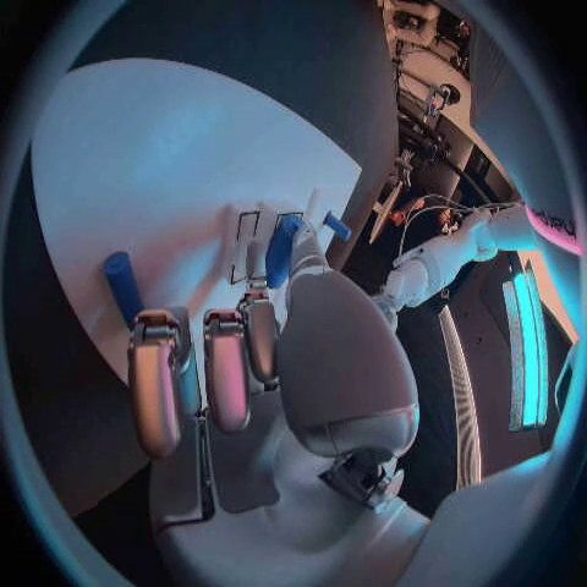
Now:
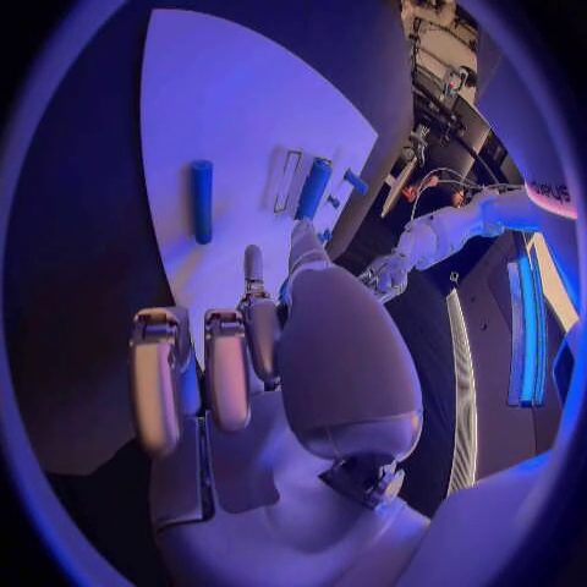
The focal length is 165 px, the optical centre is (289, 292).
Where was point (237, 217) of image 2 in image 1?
[187, 295]
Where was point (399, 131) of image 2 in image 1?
[383, 161]
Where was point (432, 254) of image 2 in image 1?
[423, 291]
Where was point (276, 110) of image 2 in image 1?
[220, 162]
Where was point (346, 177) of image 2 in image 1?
[326, 222]
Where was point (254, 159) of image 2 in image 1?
[197, 229]
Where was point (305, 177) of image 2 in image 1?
[269, 237]
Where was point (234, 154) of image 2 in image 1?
[166, 230]
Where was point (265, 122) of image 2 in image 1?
[205, 181]
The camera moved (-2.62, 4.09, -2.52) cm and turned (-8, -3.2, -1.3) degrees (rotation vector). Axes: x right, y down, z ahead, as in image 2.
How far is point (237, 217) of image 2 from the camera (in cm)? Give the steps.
Same point in image 1: (187, 295)
Lens distortion: too large to triangulate
Depth ≈ 14.7 cm
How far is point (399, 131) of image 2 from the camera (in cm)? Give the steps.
Same point in image 1: (383, 161)
Lens distortion: too large to triangulate
Depth ≈ 35.1 cm
